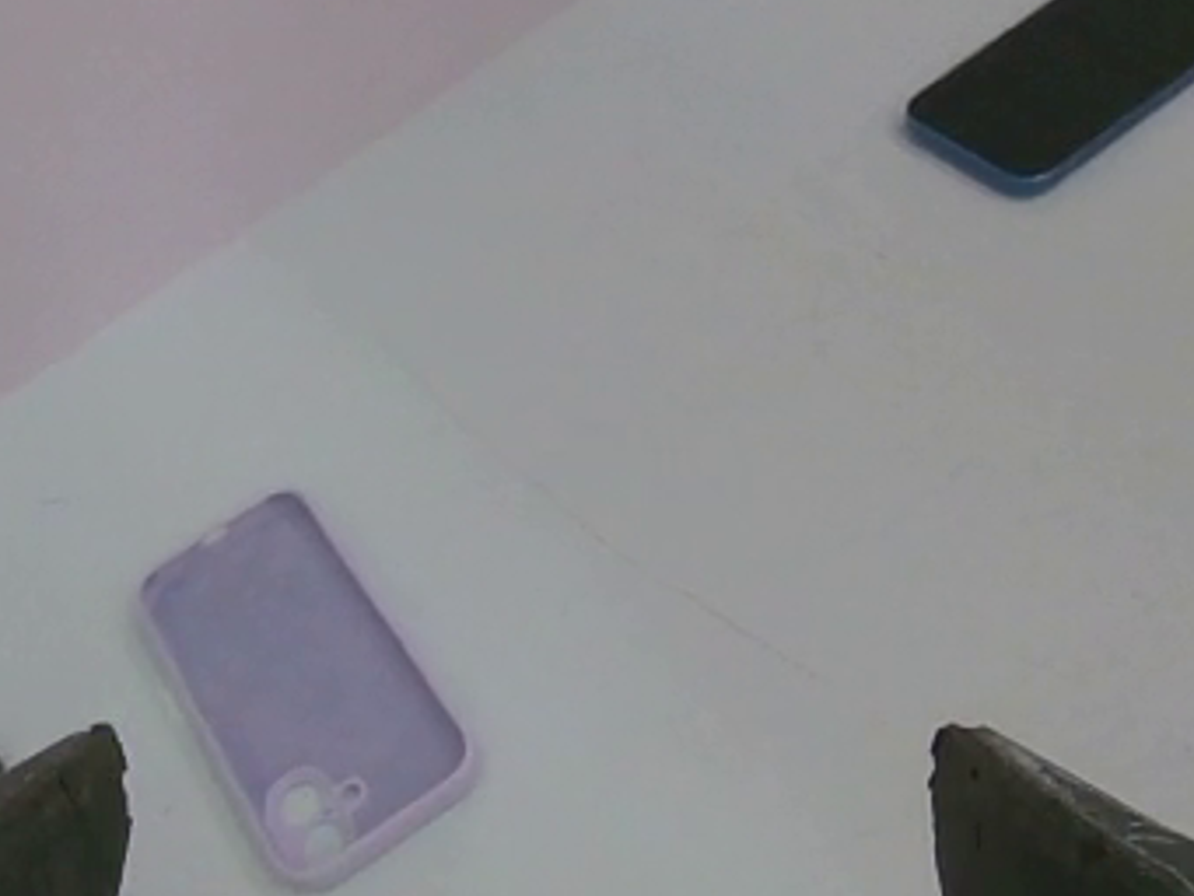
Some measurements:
**What's the actual width across the lilac case at (330, 736)? Round it.**
7 cm

**How far is the phone at (1045, 96) to the lilac case at (330, 736)? Round it.**
36 cm

**For the lilac case at (330, 736) and the phone at (1045, 96), which is farther from the camera?**
The phone

